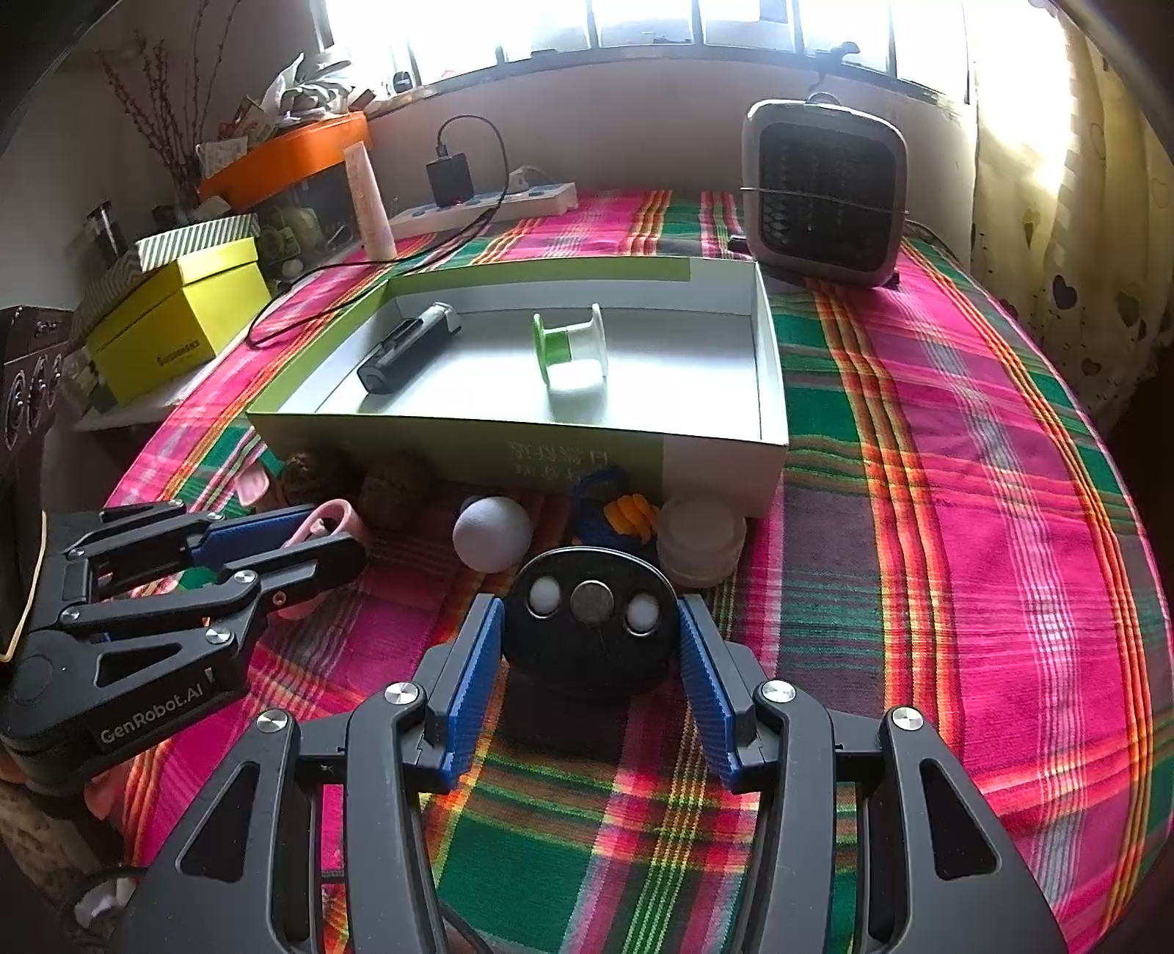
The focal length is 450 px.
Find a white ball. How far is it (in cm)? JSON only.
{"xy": [491, 534], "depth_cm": 13.4}
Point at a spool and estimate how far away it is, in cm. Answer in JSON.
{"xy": [577, 343], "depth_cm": 19.8}
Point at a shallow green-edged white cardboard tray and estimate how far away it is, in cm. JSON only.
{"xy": [690, 409], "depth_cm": 18.6}
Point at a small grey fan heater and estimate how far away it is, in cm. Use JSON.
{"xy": [825, 170], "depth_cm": 20.4}
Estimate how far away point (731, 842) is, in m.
0.084
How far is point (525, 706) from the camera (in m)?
0.117
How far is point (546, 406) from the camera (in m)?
0.199
